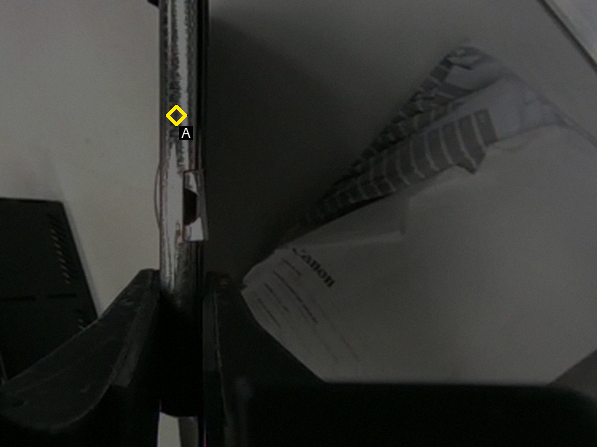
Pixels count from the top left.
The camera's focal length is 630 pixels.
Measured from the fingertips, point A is 45 mm away.
